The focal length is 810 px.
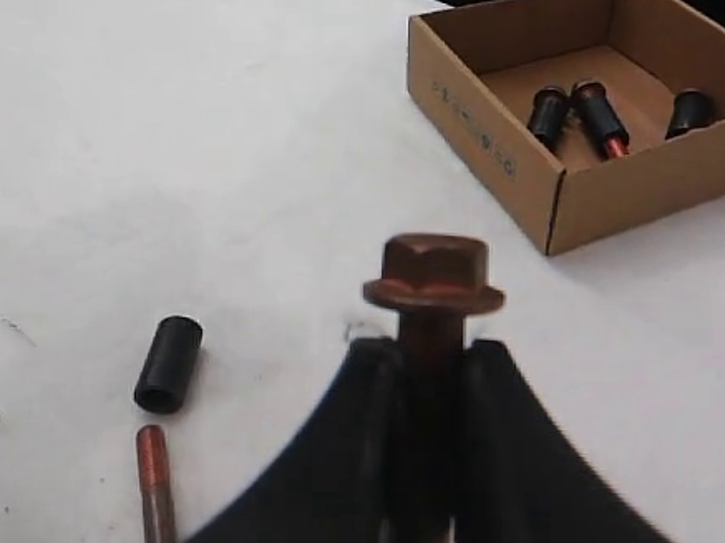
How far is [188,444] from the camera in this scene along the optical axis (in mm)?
302

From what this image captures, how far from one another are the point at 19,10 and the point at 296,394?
36.6 centimetres

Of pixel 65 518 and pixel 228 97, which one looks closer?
pixel 65 518

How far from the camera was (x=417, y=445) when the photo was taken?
0.113 meters

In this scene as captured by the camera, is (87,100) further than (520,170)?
Yes

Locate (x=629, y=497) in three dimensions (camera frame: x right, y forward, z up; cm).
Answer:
(9.1, 28.0, -7.7)

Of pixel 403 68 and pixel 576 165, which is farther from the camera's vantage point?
pixel 403 68

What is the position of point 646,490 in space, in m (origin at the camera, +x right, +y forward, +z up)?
(0.098, 0.282, -0.075)

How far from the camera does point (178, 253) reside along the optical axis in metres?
0.371

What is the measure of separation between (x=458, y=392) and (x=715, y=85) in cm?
36.8

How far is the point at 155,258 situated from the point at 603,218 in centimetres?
20.1

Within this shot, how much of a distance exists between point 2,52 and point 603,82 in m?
0.358

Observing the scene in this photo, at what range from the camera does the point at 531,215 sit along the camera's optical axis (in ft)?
1.177

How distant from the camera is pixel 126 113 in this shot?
0.449 meters

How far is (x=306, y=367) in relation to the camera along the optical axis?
1.061ft

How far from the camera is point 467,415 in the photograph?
0.109 m

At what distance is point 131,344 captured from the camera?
1.099 ft

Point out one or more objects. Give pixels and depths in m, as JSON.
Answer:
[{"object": "copper-coloured hex-head bolt", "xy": [433, 294], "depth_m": 0.109}]
